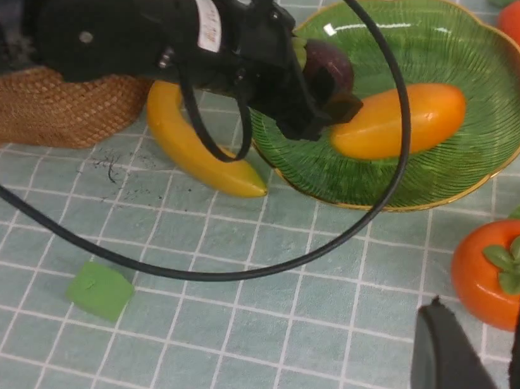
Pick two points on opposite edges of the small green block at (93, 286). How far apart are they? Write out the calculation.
True size ~ 4.8 cm
Endpoints: (75, 276), (125, 305)
Apparent size = sqrt((125 - 75)**2 + (305 - 276)**2) = 58 px
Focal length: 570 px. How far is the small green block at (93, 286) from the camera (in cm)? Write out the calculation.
Depth = focal length * true size / apparent size = 570 * 4.8 / 58 = 47.2 cm
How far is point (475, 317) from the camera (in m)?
0.413
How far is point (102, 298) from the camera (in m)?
0.467
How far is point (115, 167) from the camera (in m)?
0.576
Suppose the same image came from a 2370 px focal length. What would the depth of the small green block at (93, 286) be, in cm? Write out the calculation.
Depth = focal length * true size / apparent size = 2370 * 4.8 / 58 = 196.1 cm
